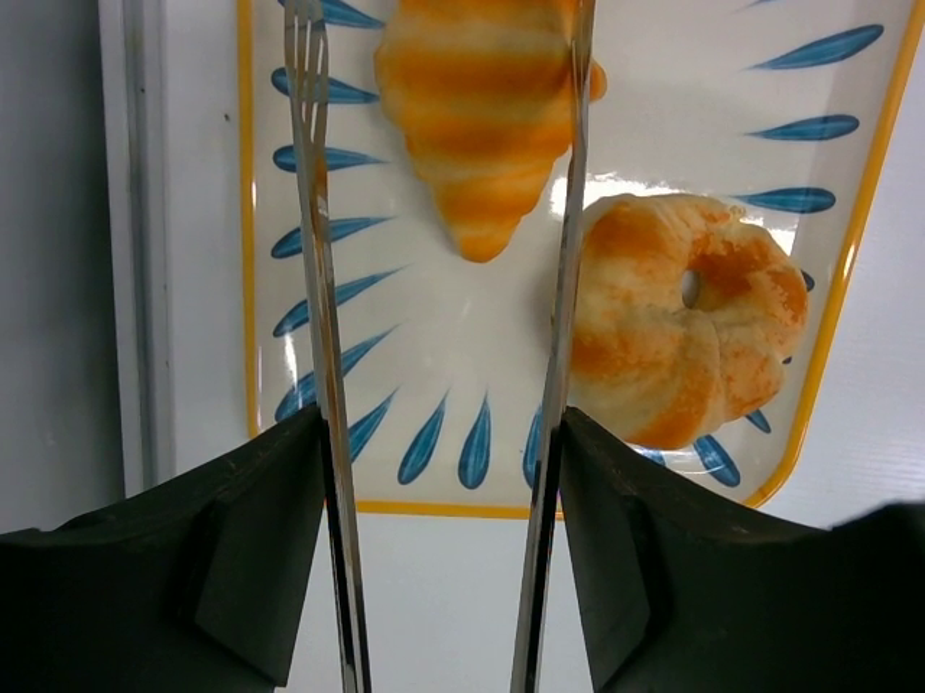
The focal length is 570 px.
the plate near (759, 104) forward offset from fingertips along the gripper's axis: 0.15 meters.
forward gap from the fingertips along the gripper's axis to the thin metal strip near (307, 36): 0.15 meters.
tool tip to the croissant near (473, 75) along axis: 0.13 meters.
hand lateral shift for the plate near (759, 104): 0.13 meters to the right.
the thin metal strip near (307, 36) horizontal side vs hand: Left.
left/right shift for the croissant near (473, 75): 0.01 meters to the right.
